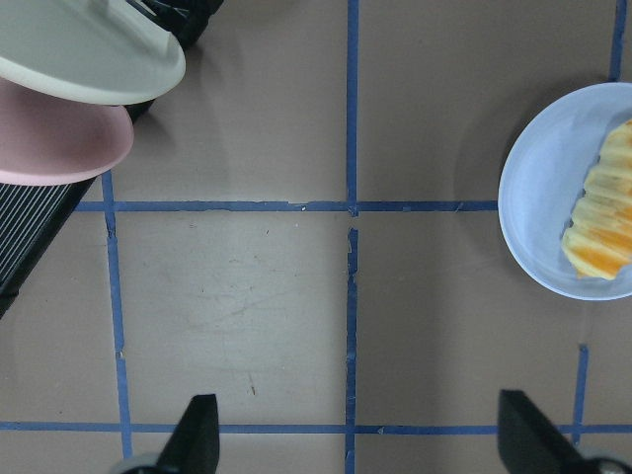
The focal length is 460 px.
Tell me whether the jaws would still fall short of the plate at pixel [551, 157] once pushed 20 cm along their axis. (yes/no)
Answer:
yes
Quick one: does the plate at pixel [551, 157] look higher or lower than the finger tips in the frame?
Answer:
higher
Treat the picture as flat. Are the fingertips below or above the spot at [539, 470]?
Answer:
above
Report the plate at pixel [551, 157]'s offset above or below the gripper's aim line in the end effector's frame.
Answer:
10.3 cm up
